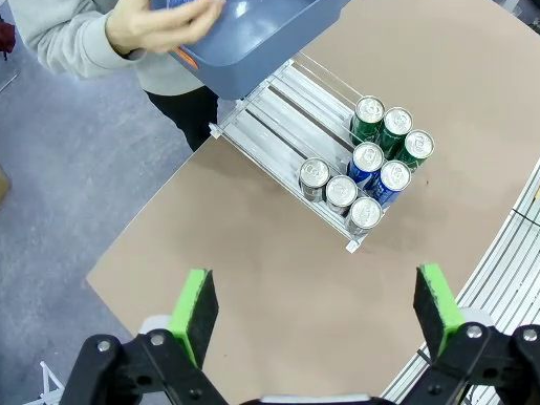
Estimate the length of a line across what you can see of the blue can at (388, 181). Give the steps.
Real span ≈ 4.8 cm
Endpoints: (379, 172), (400, 193)
Span in pixels = √((400 - 379)² + (193 - 172)²) = 30 px
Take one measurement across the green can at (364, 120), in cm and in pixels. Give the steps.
Real span ≈ 5.1 cm
Endpoints: (352, 117), (380, 126)
Span in pixels = √((380 - 352)² + (126 - 117)²) = 29 px
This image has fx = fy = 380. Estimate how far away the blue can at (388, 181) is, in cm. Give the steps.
Depth = focal length · real span / span in pixels = 380 · 4.8 / 30 = 60.8 cm
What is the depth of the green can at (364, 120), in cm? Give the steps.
Depth = focal length · real span / span in pixels = 380 · 5.1 / 29 = 66.8 cm
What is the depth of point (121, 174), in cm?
166.1
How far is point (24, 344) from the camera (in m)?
1.33
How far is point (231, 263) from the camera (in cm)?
69.0
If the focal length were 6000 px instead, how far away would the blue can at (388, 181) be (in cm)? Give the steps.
Depth = focal length · real span / span in pixels = 6000 · 4.8 / 30 = 960.0 cm
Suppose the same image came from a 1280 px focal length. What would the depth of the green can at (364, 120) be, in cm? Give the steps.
Depth = focal length · real span / span in pixels = 1280 · 5.1 / 29 = 225.1 cm
